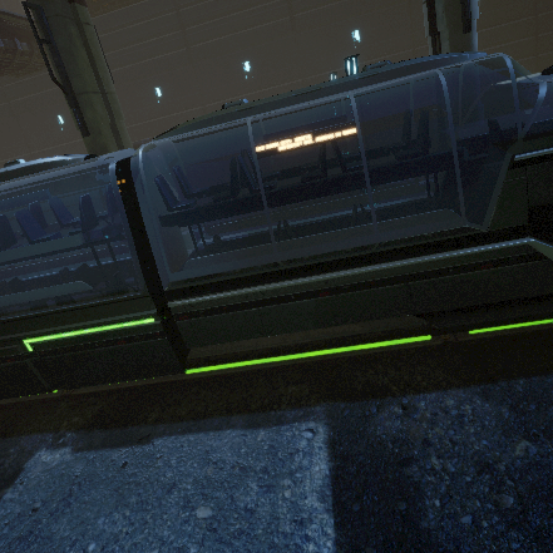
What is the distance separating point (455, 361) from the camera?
29.8ft

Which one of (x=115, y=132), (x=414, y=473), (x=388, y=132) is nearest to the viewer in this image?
(x=414, y=473)

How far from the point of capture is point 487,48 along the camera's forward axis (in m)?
21.1

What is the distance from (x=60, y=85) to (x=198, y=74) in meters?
13.8

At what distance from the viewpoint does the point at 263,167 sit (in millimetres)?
24481

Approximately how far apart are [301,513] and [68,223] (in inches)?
313

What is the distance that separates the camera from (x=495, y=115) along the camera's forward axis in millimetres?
22573

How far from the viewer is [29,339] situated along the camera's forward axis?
8815 millimetres

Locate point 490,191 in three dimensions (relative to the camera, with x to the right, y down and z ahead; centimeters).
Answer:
(442, -180, 846)

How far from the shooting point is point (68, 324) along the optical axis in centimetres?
861

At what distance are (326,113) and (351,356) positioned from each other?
17302 mm

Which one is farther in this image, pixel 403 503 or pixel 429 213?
pixel 429 213

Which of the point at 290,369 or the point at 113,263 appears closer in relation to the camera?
the point at 290,369

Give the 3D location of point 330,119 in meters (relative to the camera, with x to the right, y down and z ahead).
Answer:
(1.18, -3.50, 8.78)

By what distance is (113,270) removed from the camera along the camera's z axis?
1088 centimetres

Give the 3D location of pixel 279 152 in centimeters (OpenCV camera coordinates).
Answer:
(3, -222, 700)

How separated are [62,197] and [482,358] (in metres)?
26.2

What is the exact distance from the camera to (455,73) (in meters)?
10.3

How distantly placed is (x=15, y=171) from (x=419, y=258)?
852 centimetres

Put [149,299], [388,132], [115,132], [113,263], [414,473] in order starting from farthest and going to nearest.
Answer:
1. [388,132]
2. [115,132]
3. [113,263]
4. [149,299]
5. [414,473]

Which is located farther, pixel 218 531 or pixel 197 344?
pixel 197 344

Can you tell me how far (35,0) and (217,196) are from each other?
319 inches

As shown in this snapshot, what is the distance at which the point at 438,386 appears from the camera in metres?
8.52
